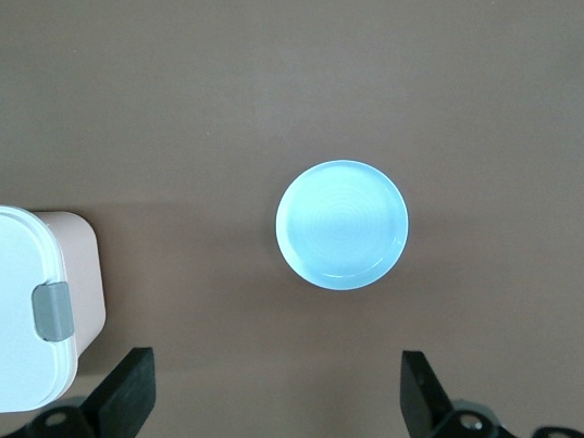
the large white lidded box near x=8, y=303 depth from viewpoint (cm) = 47.3
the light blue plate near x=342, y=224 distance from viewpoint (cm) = 59.9
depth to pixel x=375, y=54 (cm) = 56.3
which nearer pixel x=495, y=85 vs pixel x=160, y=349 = pixel x=495, y=85
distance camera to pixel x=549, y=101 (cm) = 56.2
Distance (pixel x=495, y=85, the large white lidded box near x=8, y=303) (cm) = 65.9
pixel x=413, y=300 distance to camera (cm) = 61.9
